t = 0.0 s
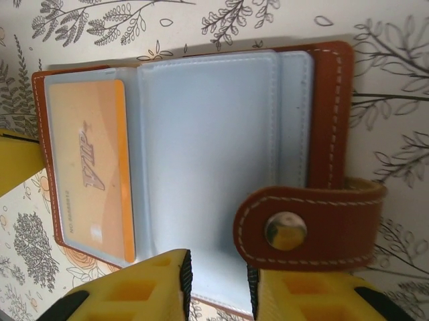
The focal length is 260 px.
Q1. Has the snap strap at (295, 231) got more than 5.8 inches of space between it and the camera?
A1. no

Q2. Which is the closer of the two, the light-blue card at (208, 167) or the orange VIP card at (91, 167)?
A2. the light-blue card

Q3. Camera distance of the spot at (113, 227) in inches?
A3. ~5.0 inches

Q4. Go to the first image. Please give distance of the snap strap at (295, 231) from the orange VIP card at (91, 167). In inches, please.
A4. ~4.1 inches

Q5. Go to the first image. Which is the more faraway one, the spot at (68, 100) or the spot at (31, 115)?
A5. the spot at (31, 115)

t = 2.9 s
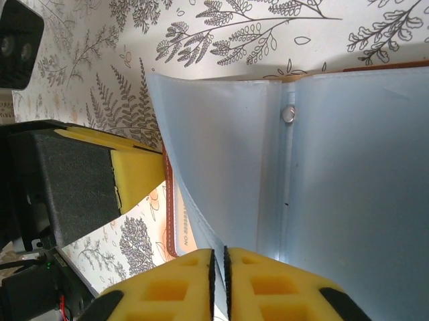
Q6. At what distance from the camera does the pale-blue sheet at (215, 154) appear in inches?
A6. ~4.8 inches

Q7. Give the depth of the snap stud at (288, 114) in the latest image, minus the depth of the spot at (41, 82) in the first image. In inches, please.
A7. -1.2 inches

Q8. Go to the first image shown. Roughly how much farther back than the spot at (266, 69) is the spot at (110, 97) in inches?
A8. ~1.3 inches

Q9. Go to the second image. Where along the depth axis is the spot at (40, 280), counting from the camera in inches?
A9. ~13.5 inches

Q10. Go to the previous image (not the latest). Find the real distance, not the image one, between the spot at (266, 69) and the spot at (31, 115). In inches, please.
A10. ~6.3 inches

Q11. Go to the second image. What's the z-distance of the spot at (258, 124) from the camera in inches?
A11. ~4.3 inches

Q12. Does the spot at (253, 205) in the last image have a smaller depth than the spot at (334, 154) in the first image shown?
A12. no

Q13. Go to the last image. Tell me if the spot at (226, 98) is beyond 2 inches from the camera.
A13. yes

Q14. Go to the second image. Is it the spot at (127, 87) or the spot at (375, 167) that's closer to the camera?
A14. the spot at (375, 167)

